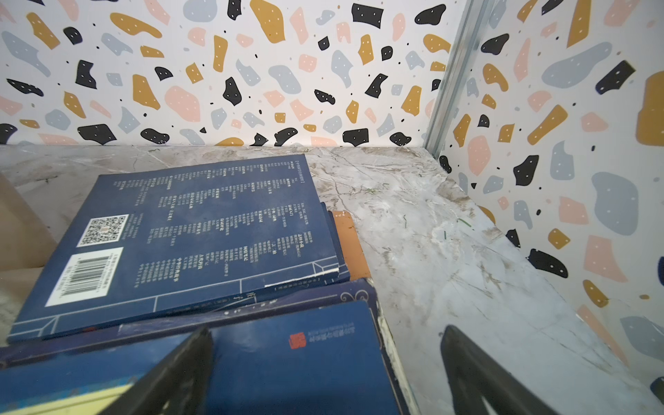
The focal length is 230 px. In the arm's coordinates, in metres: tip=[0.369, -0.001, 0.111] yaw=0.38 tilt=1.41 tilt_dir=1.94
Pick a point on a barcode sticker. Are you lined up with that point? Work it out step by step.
Barcode sticker: pixel (84, 276)
Going straight down, the gripper lands at: (327, 355)
Offset right in the image: about -0.152 m
Offset up in the image: about 0.045 m
Image right, in the arm's axes = (cos(yaw), sin(yaw)) = (cos(0.38), sin(0.38)) = (0.929, 0.371)
Image up, in the arm's axes = (-sin(yaw), cos(yaw)) = (-0.371, 0.929)
Move = offset right * image right + offset up * image up = -0.152 * (0.929, 0.371) + 0.045 * (-0.371, 0.929) = (-0.158, -0.015) m
Goal = tip + move = (0.369, -0.001) + (-0.158, -0.015) = (0.211, -0.016) m
Length of the move = sqrt((-0.158)^2 + (-0.015)^2) = 0.159 m
Lined up (within 0.02 m)? 0.159 >= 0.02, so no
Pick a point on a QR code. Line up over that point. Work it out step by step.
QR code: pixel (103, 230)
Going straight down, the gripper lands at: (327, 355)
Offset right in the image: about -0.164 m
Offset up in the image: about 0.078 m
Image right, in the arm's axes = (cos(yaw), sin(yaw)) = (cos(0.38), sin(0.38)) = (0.929, 0.371)
Image up, in the arm's axes = (-sin(yaw), cos(yaw)) = (-0.371, 0.929)
Move = offset right * image right + offset up * image up = -0.164 * (0.929, 0.371) + 0.078 * (-0.371, 0.929) = (-0.181, 0.012) m
Goal = tip + move = (0.369, -0.001) + (-0.181, 0.012) = (0.188, 0.011) m
Length of the move = sqrt((-0.181)^2 + 0.012^2) = 0.181 m
Already lined up (within 0.02 m)? 0.181 >= 0.02, so no
